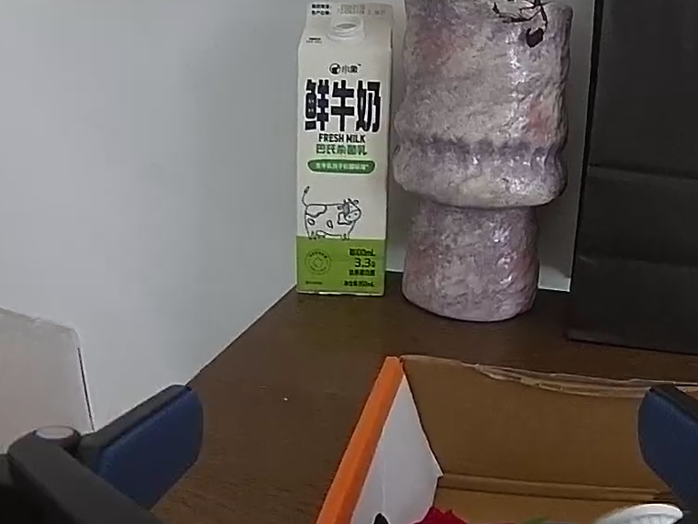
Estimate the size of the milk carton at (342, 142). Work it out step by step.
Actual size ~ 23.2 cm
Edge pixels: (338, 293), (346, 5)
Size in pixels = sqrt((346 - 338)**2 + (293 - 5)**2) = 288 px
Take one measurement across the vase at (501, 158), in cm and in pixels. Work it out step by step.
Actual size ~ 12.6 cm
Edge pixels: (393, 154), (562, 161)
Size in pixels = sqrt((562 - 393)**2 + (161 - 154)**2) = 169 px
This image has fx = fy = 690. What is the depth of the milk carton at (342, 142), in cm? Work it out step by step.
Distance = focal length * actual size / size in pixels = 690 * 23.2 / 288 = 55.6 cm
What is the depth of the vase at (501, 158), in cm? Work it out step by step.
Distance = focal length * actual size / size in pixels = 690 * 12.6 / 169 = 51.4 cm
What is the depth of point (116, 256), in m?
0.735
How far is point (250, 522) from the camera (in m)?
0.293
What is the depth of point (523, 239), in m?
0.521
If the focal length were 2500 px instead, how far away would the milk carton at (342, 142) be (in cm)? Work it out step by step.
Distance = focal length * actual size / size in pixels = 2500 * 23.2 / 288 = 201.4 cm
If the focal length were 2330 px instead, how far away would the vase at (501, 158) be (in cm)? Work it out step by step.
Distance = focal length * actual size / size in pixels = 2330 * 12.6 / 169 = 173.7 cm
